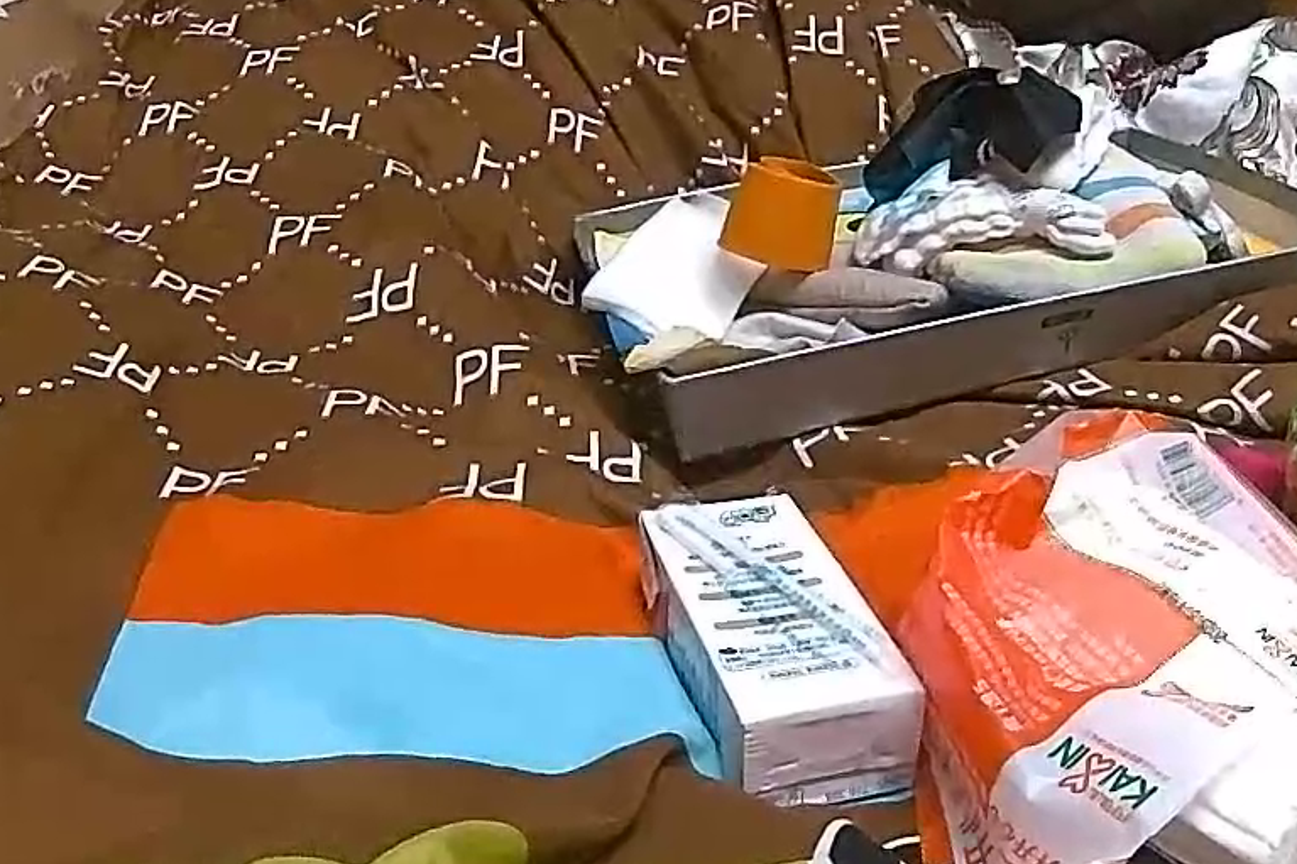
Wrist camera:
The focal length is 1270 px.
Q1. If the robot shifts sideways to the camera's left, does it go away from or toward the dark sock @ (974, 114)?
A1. away from

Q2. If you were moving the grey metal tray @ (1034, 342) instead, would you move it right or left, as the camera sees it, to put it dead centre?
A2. left

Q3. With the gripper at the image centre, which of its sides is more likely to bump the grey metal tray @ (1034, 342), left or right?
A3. right

